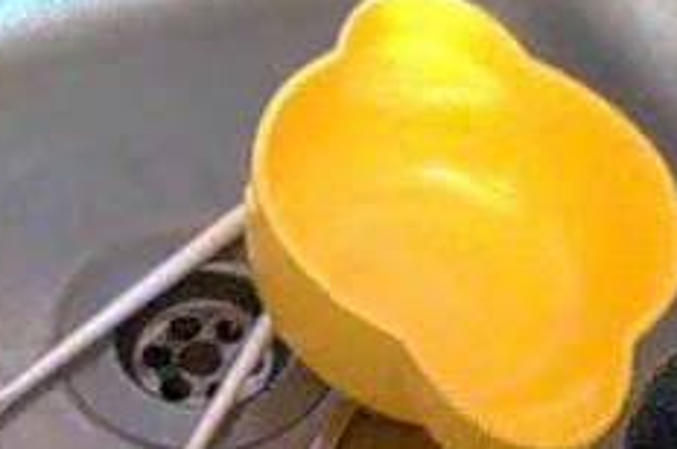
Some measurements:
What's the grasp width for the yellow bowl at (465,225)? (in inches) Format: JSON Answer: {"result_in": 4.1}
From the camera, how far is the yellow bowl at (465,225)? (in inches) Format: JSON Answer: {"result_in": 11.4}
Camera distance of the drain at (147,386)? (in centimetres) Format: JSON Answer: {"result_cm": 31.8}
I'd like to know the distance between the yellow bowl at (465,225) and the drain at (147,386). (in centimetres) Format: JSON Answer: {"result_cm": 9.4}
